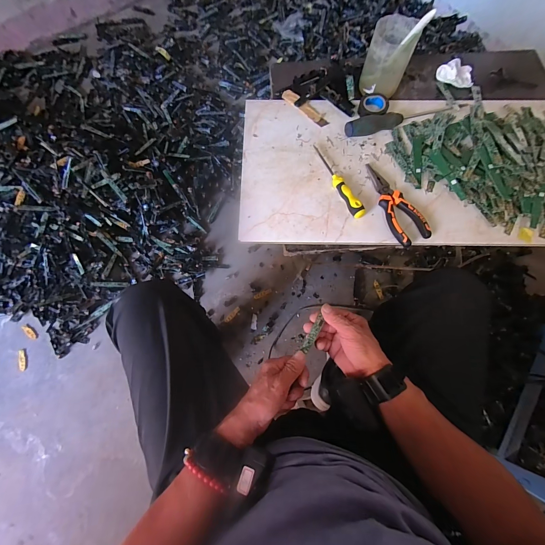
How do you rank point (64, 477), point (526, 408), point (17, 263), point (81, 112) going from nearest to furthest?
point (526, 408) < point (64, 477) < point (17, 263) < point (81, 112)

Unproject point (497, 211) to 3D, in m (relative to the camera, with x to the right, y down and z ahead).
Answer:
(0.357, -0.096, 0.433)

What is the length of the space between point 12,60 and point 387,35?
1.34 m

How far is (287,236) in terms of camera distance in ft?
1.45

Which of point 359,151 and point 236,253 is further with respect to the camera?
point 236,253

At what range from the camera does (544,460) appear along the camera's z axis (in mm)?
660

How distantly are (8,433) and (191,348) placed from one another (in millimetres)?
770

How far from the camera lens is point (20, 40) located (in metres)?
1.01

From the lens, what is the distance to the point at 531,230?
43.0 cm

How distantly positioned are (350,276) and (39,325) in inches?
37.36

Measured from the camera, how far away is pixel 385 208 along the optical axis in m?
0.44

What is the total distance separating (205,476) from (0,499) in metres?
0.81

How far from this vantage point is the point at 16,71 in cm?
100.2

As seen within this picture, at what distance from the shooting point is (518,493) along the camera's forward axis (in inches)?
11.20

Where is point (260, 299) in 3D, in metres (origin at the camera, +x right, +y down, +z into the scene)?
(-0.038, 0.083, 0.845)

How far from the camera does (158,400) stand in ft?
1.16

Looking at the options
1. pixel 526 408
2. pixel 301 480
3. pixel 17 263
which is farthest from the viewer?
pixel 17 263

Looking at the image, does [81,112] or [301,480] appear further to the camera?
[81,112]

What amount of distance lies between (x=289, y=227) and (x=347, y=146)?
189mm

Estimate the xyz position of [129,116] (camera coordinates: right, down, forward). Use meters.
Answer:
(-0.501, -0.545, 0.956)

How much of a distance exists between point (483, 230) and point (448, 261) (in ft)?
1.29

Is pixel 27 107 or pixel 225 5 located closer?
pixel 27 107

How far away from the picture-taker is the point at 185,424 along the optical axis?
0.35 meters
